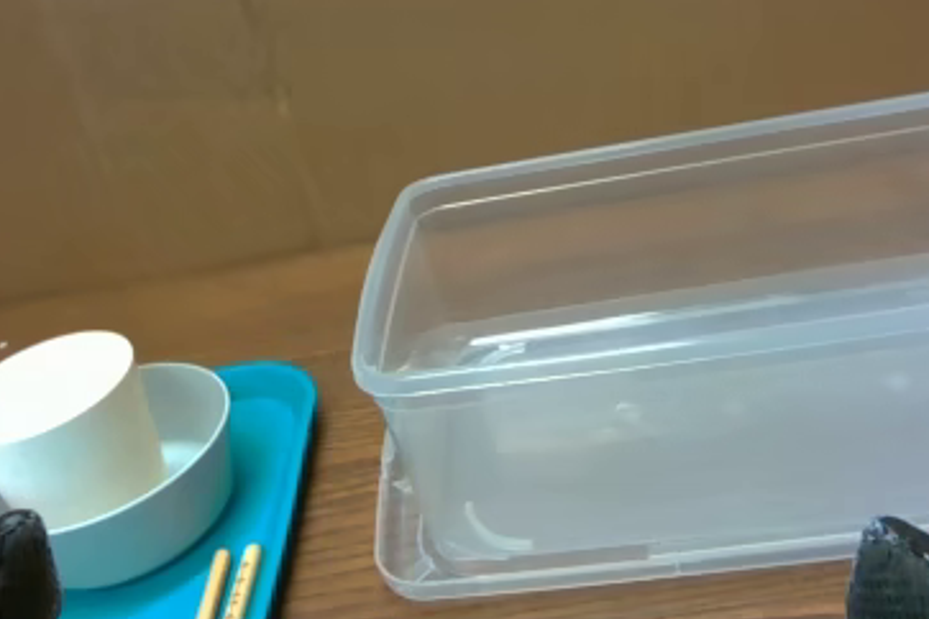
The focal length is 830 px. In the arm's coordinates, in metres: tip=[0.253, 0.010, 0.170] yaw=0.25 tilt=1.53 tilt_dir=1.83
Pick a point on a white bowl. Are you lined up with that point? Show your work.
White bowl: at (111, 548)
Spot straight below the gripper: below the image
Error right in the image: about -0.172 m
Error up in the image: about 0.176 m
Image right, in the arm's axes = (cos(yaw), sin(yaw)) = (cos(0.25), sin(0.25)) = (0.969, 0.247)
Image up, in the arm's axes = (-sin(yaw), cos(yaw)) = (-0.247, 0.969)
Move = error right * image right + error up * image up = -0.172 * (0.969, 0.247) + 0.176 * (-0.247, 0.969) = (-0.210, 0.128) m
Goal = tip + move = (0.253, 0.010) + (-0.210, 0.128) = (0.043, 0.138) m
Length of the move = sqrt((-0.210)^2 + 0.128^2) = 0.246 m
Lined up (within 0.02 m)? 0.246 >= 0.02, so no
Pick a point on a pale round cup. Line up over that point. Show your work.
Pale round cup: at (55, 433)
Spot straight below the gripper: below the image
Error right in the image: about -0.175 m
Error up in the image: about 0.182 m
Image right, in the arm's axes = (cos(yaw), sin(yaw)) = (cos(0.25), sin(0.25)) = (0.969, 0.247)
Image up, in the arm's axes = (-sin(yaw), cos(yaw)) = (-0.247, 0.969)
Move = error right * image right + error up * image up = -0.175 * (0.969, 0.247) + 0.182 * (-0.247, 0.969) = (-0.215, 0.133) m
Goal = tip + move = (0.253, 0.010) + (-0.215, 0.133) = (0.038, 0.143) m
Length of the move = sqrt((-0.215)^2 + 0.133^2) = 0.253 m
Lined up before moving (within 0.02 m)? 0.253 >= 0.02, so no
